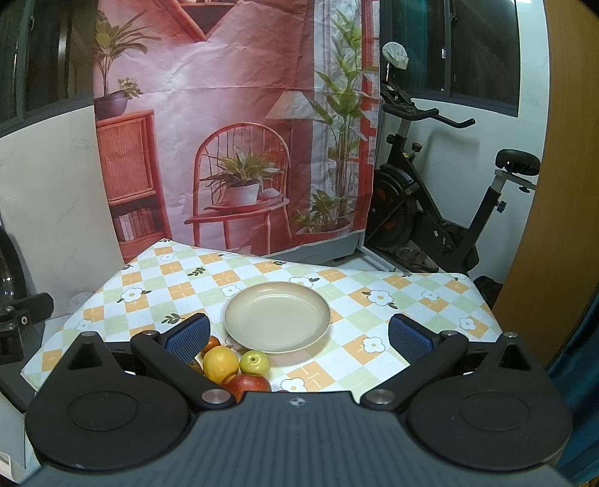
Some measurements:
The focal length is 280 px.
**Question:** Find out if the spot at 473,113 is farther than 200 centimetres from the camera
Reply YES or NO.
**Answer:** NO.

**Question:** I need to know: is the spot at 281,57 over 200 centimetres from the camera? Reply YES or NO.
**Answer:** NO.

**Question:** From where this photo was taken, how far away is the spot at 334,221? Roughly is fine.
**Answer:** About 143 centimetres.

